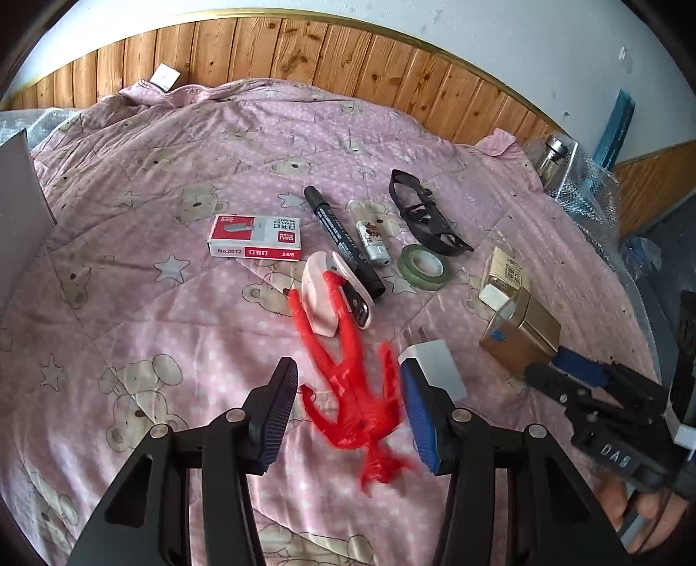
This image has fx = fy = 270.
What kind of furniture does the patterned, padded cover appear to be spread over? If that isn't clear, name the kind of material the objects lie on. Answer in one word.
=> Fabric
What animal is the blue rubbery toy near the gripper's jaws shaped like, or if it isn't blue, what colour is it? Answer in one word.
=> Red
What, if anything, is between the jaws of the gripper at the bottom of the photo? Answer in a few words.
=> A stretchy-looking toy figure
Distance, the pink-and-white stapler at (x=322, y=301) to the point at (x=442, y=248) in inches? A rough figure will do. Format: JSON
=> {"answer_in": 5}
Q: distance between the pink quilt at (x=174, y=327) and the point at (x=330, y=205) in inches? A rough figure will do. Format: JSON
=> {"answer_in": 7}
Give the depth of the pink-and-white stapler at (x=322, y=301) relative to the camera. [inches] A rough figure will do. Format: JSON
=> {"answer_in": 6}
